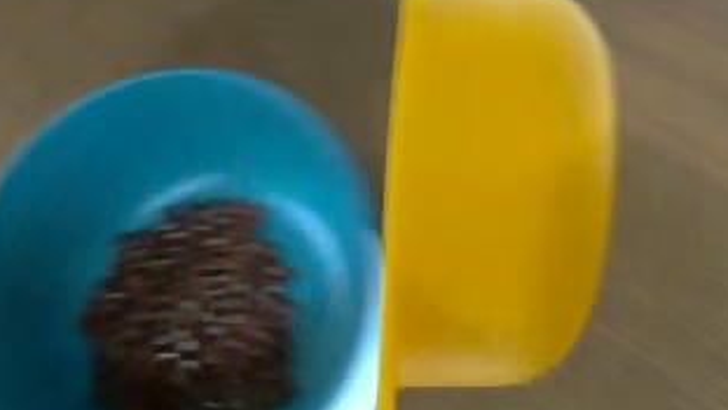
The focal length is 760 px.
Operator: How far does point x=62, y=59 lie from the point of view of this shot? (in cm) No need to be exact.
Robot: 46 cm
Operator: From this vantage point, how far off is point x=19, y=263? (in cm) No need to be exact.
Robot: 33 cm
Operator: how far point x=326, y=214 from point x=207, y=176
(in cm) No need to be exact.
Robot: 6 cm
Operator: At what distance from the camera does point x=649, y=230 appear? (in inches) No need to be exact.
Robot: 14 in
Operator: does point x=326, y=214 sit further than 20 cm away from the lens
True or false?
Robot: True
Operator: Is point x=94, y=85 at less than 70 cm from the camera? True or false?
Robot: True
